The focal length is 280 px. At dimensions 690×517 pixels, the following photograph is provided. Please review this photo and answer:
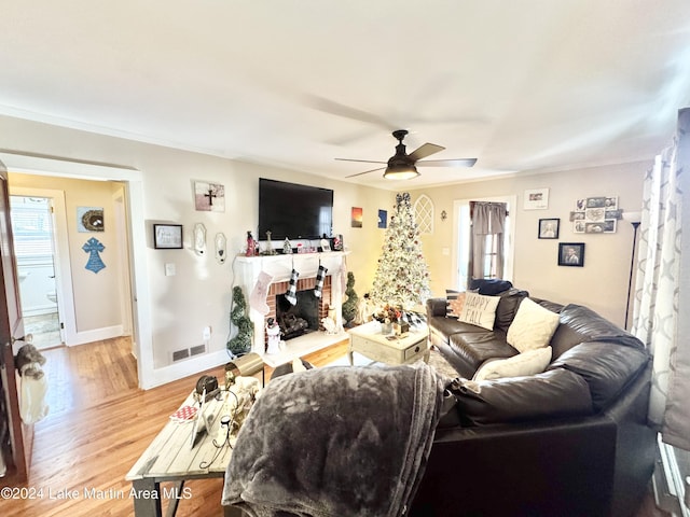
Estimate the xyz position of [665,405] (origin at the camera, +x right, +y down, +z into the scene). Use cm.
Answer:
(160, 74, 140)

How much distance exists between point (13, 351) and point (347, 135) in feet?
9.35

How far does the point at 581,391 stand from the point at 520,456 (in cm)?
40

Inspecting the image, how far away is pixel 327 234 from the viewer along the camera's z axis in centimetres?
418

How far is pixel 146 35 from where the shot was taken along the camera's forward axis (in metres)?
1.23

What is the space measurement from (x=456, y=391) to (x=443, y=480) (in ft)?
1.07

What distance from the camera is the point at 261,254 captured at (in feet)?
11.0

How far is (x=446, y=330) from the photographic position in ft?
10.3

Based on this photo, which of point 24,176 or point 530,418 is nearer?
point 530,418

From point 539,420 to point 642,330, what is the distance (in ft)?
4.83

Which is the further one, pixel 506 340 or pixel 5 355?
pixel 506 340

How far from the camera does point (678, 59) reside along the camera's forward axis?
1.40m

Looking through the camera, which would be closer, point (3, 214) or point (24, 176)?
point (3, 214)

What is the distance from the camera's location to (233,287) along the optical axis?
3.32 metres

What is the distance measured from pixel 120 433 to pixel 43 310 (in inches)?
191

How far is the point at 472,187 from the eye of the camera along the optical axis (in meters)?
4.50

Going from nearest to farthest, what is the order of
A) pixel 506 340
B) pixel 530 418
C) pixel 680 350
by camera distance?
1. pixel 530 418
2. pixel 680 350
3. pixel 506 340

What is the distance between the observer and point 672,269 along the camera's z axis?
4.73 feet

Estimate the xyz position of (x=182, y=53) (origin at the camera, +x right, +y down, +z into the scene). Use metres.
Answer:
(-0.79, -1.00, 1.36)

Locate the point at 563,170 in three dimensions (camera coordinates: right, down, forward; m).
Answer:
(2.84, -1.14, 3.65)

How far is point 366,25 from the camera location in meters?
1.17

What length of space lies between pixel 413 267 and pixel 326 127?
78.9 inches

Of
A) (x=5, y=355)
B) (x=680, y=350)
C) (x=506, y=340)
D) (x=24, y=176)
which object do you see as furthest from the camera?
(x=24, y=176)
